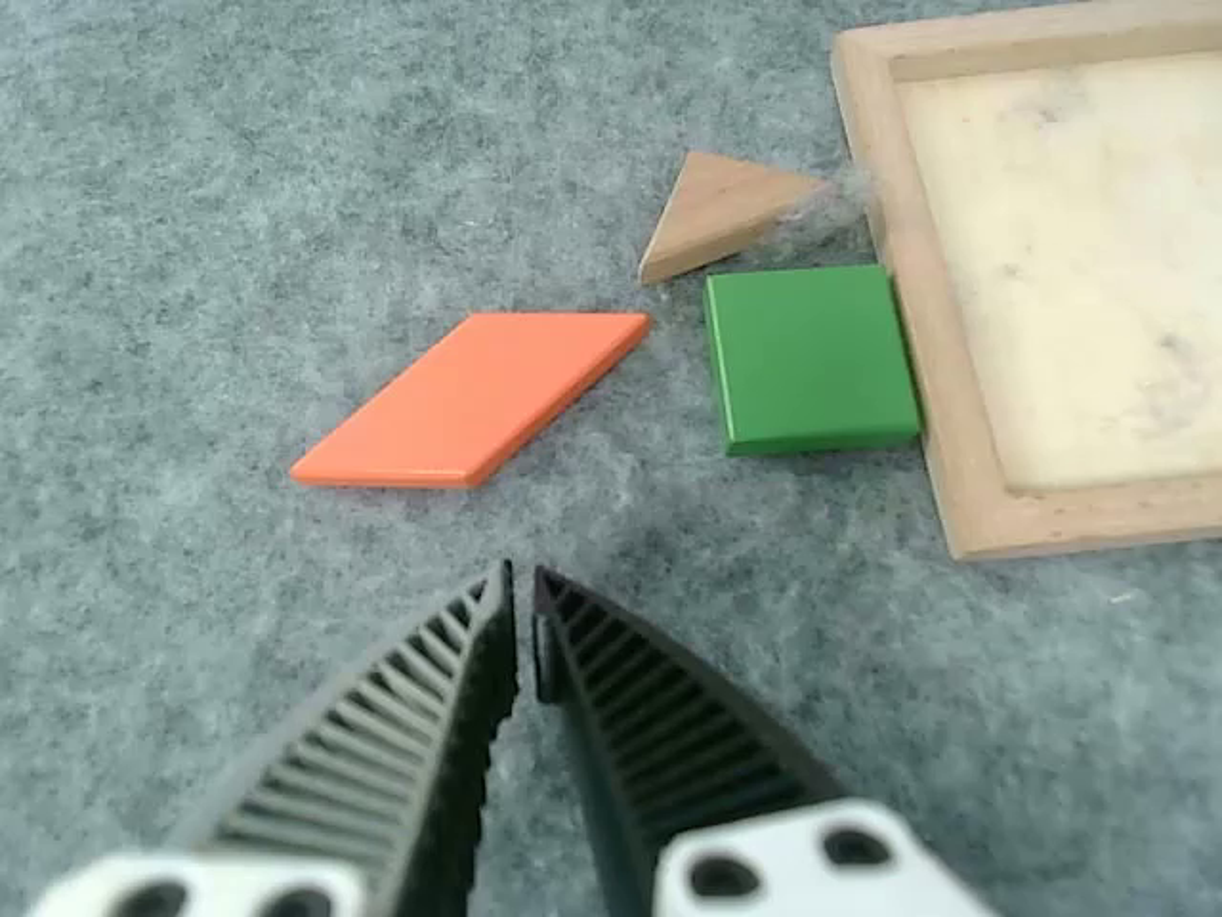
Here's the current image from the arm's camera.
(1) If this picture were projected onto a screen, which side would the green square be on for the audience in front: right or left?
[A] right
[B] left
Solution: A
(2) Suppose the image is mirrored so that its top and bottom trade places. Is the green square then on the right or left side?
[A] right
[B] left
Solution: A
